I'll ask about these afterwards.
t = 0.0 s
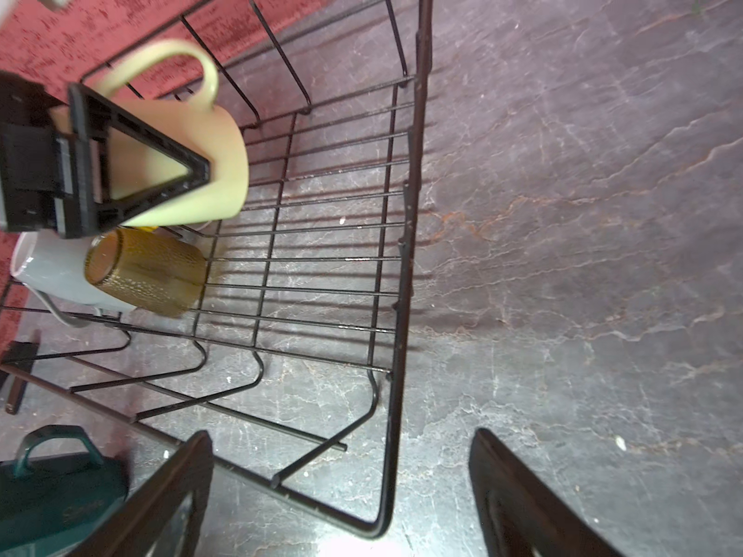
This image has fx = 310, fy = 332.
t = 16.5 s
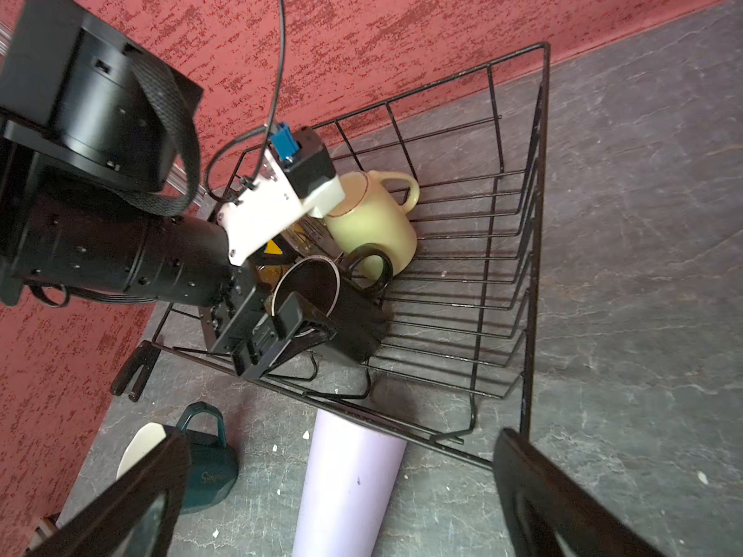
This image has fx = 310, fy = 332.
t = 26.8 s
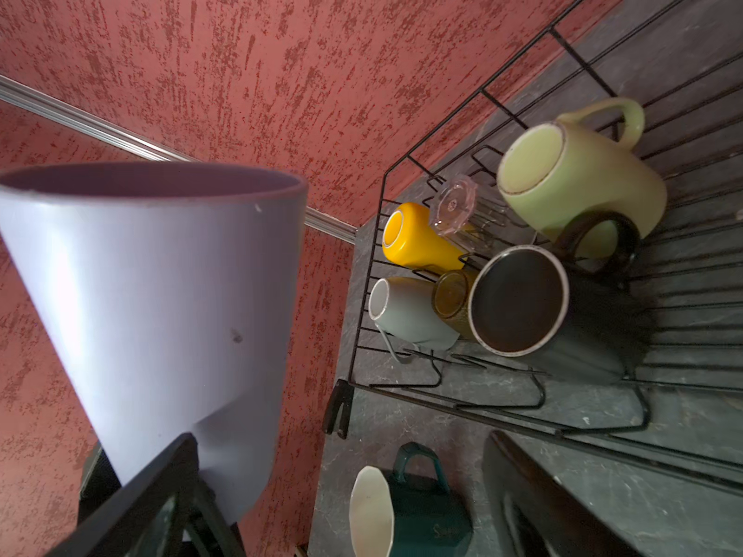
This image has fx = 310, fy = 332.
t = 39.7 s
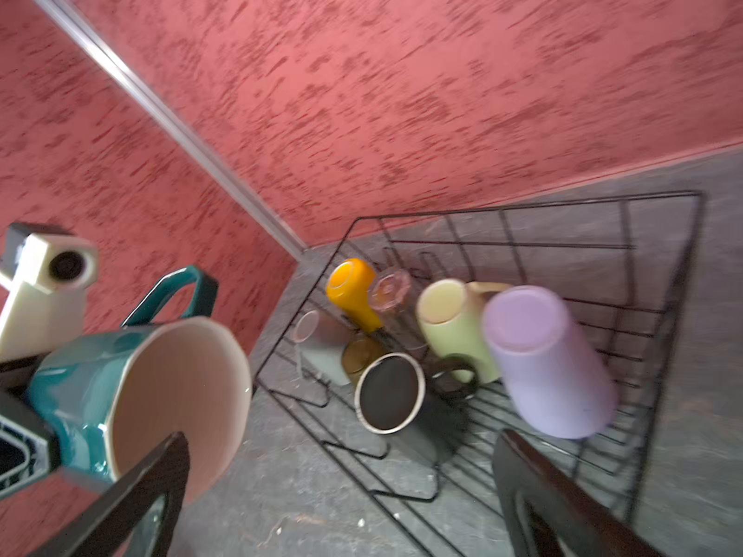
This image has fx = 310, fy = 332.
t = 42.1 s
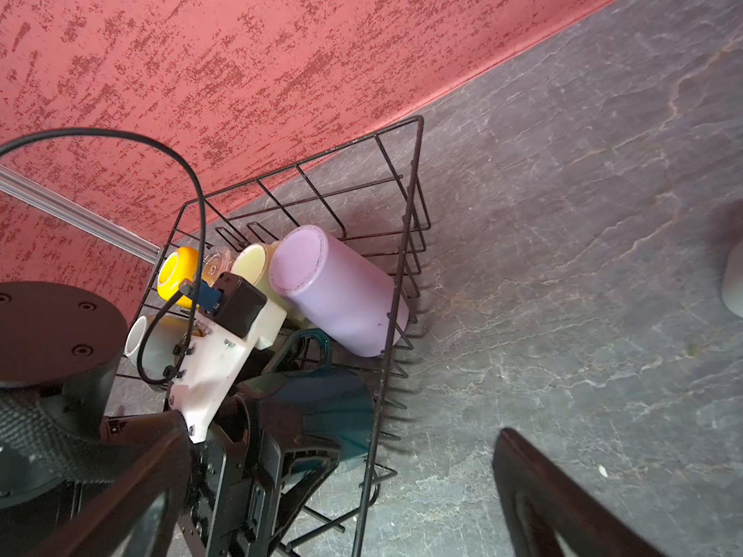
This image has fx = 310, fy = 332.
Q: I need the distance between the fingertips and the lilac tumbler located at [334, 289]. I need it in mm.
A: 152 mm
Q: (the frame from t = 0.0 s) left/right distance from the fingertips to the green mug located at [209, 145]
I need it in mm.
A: 88 mm left
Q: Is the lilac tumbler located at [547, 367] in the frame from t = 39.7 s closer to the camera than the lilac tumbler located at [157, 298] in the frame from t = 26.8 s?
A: no
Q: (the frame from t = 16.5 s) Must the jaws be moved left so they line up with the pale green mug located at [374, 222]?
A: no
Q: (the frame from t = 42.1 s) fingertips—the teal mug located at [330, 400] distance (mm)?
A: 142 mm
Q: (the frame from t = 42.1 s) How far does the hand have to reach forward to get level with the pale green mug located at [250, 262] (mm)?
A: 235 mm
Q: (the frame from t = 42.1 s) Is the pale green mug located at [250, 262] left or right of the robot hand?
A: left
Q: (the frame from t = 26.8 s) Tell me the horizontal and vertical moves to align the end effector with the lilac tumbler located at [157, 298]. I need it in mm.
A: 45 mm left; 47 mm up
